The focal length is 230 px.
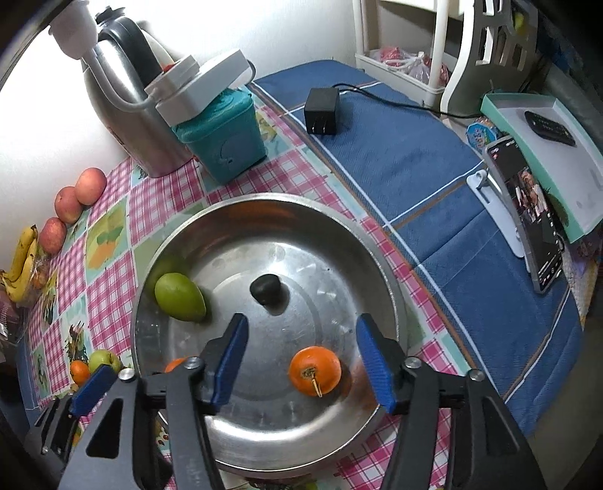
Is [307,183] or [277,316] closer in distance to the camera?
[277,316]

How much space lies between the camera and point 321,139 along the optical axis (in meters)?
0.26

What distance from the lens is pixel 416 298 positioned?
0.575 feet

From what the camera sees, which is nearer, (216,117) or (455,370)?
(455,370)

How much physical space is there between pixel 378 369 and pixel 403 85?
1.549 ft

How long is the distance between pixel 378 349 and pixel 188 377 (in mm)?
71

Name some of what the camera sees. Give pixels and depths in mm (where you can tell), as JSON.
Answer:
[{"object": "dark round fruit", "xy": [266, 290], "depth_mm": 179}, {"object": "tray", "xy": [547, 150]}, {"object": "wide steel basin", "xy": [384, 271], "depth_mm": 154}, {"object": "stand", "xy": [499, 215]}, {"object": "charger", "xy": [322, 111], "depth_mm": 224}, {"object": "green mango", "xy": [179, 297], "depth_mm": 174}]

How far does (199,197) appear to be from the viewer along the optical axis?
252 mm

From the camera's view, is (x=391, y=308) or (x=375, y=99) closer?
(x=391, y=308)

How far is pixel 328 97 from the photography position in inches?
9.20

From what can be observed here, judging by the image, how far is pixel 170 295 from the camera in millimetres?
174

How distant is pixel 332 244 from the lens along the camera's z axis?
187mm

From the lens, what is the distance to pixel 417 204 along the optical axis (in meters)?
0.21

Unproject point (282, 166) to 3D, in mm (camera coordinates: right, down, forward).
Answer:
(-21, -105, 248)

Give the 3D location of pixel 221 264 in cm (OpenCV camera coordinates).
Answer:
(-7.6, 0.5, 21.3)

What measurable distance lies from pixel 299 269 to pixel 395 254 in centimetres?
8.6

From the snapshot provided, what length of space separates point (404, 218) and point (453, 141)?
0.16 meters

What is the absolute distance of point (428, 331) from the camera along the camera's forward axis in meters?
0.16
